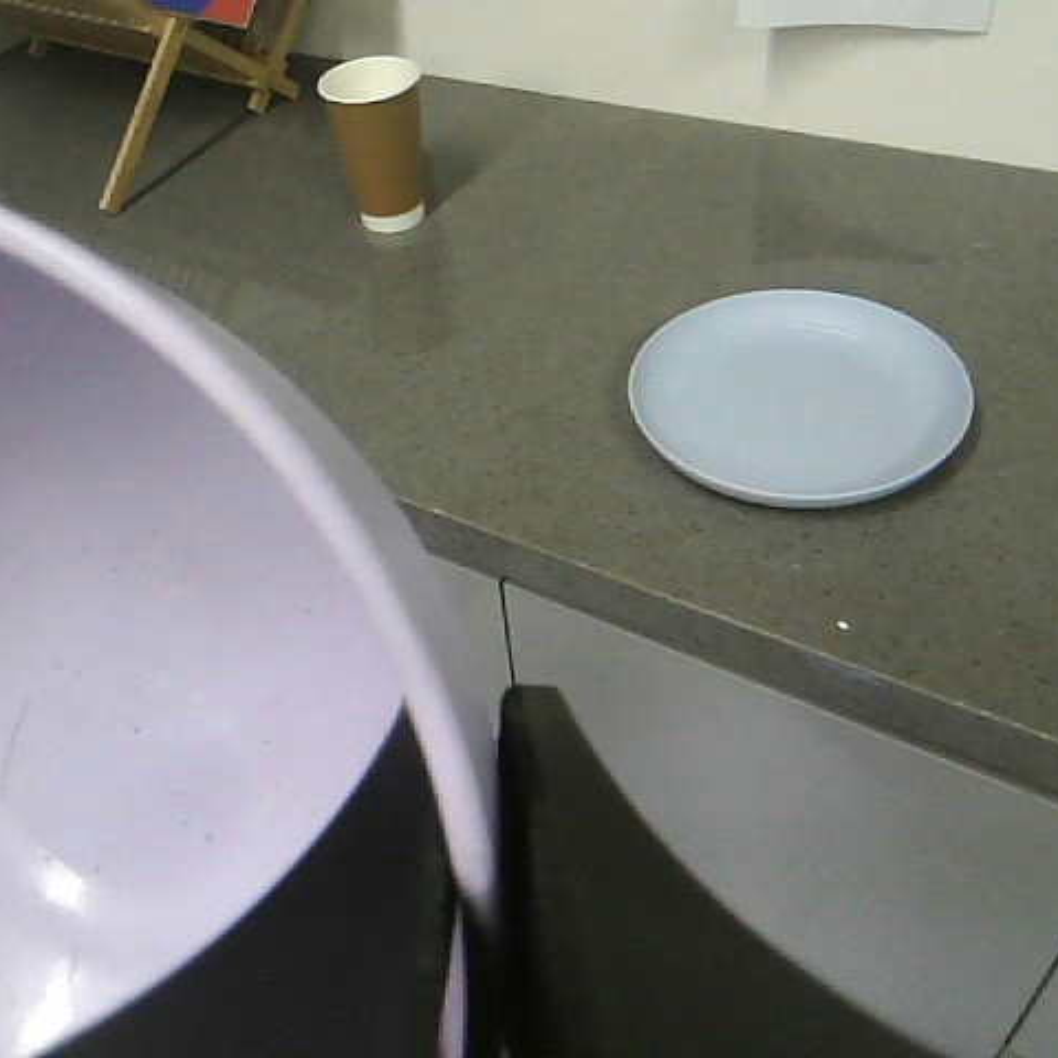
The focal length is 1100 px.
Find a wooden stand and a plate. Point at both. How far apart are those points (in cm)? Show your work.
Wooden stand: at (148, 111), depth ~ 107.6 cm
Plate: at (801, 397), depth ~ 76.3 cm
Offset across the image ~ 62.2 cm
Depth offset = 107.6 - 76.3 = 31.3 cm
Total distance = sqrt(offset across the image**2 + depth offset**2) = sqrt(62.2**2 + 31.3**2) = 69.6 cm
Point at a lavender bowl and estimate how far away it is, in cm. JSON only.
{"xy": [45, 662], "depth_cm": 16.1}
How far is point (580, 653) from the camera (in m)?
0.75
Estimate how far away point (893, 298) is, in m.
0.85
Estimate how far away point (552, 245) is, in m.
0.96
